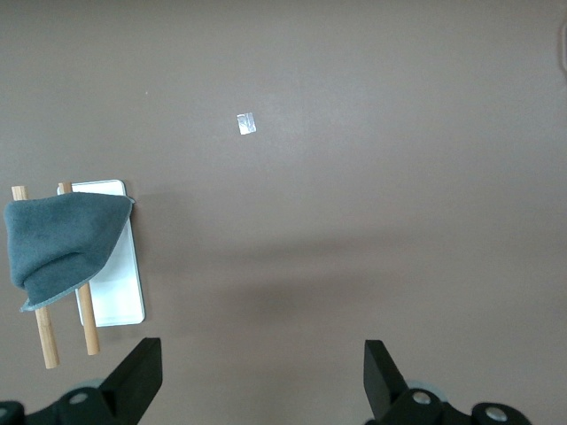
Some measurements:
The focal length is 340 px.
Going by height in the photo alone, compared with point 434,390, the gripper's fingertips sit higher.
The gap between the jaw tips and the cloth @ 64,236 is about 0.382 metres.
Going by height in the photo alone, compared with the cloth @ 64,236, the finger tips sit lower.
